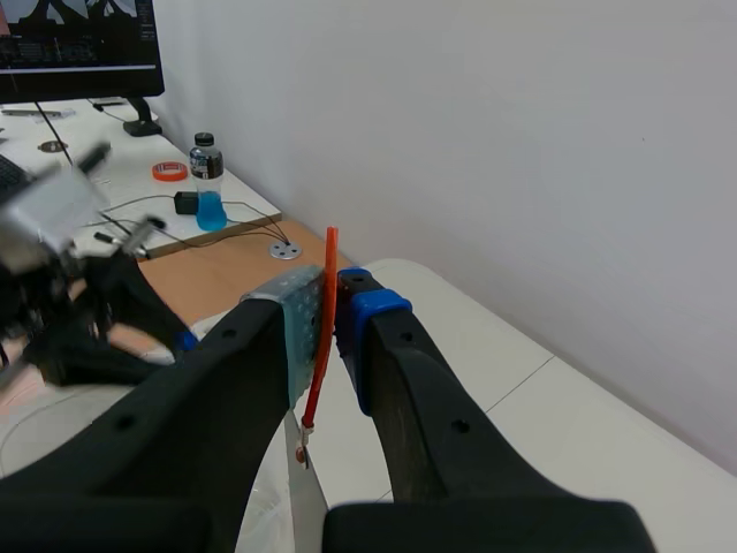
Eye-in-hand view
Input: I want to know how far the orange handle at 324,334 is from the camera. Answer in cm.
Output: About 12.3 cm.
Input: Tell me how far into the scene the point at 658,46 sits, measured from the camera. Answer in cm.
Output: About 48.8 cm.
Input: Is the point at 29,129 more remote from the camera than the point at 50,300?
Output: Yes.
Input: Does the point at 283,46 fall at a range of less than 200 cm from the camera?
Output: Yes.
